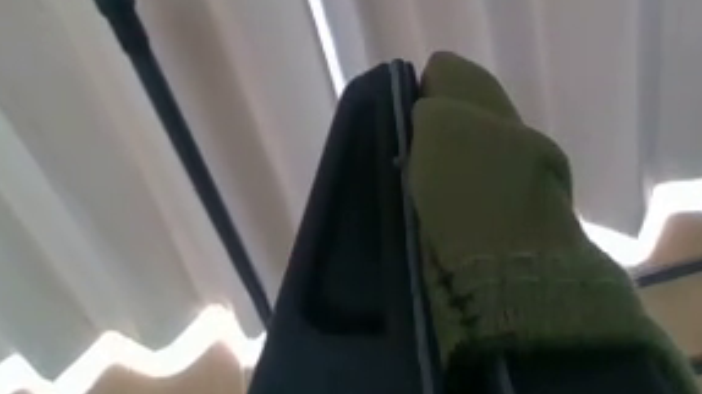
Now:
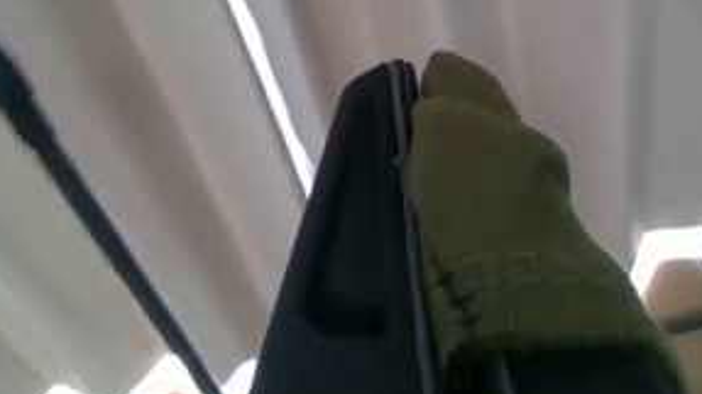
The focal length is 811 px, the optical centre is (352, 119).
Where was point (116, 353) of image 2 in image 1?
[165, 301]
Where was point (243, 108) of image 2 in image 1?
[295, 47]
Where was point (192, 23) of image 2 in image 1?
out of view
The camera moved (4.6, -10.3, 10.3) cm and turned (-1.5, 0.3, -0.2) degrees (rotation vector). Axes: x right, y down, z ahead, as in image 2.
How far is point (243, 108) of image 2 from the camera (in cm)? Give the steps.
In image 1: (295, 47)
Lens distortion: small
Without the rotation = (295, 47) rotated by (1.5, -0.3, 0.2) degrees = (291, 25)
Parallax in y = 25 − 108 = -83 px
Pixels from centre = 25 − 119 = -94 px
Depth = (focal length × move down − pixels from centre × move ahead) / parallax = (811 × (-10.3) − (-94) × 10.3) / (-83) = (-8353.3 − (-968.2)) / (-83) = -7385.1 / (-83) = 89.0 cm
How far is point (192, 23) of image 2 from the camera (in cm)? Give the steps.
In image 1: out of view, so can't triangulate
Depth by eye ≈ 80.4 cm
